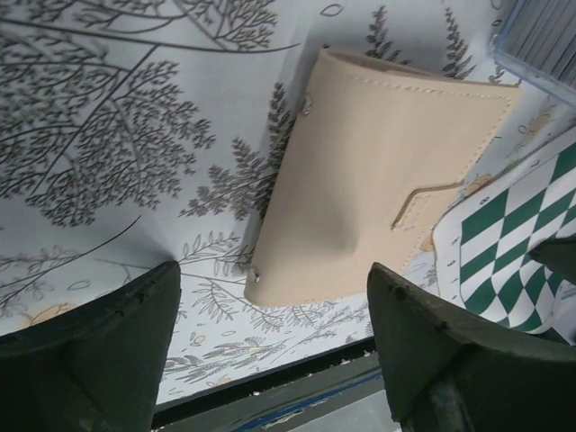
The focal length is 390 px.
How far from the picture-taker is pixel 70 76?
0.088 meters

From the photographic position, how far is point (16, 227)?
10.7cm

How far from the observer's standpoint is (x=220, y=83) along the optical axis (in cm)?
10.7

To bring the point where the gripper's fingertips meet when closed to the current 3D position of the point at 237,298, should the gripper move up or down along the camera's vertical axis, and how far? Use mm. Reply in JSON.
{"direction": "down", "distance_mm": 19}

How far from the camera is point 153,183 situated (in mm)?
119

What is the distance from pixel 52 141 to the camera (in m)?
0.096

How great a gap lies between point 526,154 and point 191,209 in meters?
0.198

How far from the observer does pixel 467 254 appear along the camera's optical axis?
11.37 inches

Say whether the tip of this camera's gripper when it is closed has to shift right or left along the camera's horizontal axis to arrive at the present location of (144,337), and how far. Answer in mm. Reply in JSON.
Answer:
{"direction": "left", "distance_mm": 33}

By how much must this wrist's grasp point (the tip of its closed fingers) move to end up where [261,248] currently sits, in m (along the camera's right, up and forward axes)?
(-0.003, 0.007, 0.003)

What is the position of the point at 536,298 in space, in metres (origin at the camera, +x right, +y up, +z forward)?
(0.276, -0.092, 0.434)

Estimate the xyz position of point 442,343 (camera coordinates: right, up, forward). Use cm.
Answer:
(3.2, -2.6, 8.0)

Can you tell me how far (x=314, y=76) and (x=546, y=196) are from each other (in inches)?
9.89

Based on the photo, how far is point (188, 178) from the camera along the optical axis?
12.4 cm

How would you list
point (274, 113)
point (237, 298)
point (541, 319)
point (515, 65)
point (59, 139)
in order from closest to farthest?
point (59, 139) → point (274, 113) → point (515, 65) → point (237, 298) → point (541, 319)

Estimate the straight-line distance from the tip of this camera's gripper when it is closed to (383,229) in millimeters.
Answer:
48

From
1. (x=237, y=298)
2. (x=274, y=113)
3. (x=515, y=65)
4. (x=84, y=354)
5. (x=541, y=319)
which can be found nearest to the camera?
(x=84, y=354)

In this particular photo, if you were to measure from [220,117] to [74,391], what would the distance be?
7.9 centimetres

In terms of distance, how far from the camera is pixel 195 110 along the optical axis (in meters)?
0.109

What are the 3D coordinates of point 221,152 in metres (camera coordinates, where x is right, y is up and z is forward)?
(-0.021, 0.020, 0.124)

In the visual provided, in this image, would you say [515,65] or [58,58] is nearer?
[58,58]

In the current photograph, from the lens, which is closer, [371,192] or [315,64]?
[315,64]

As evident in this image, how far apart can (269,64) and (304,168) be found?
3.4cm

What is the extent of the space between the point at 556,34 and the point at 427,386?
0.120 m

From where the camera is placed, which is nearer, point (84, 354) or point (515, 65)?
point (84, 354)

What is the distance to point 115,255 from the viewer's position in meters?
0.131

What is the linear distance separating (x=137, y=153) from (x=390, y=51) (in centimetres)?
8.7
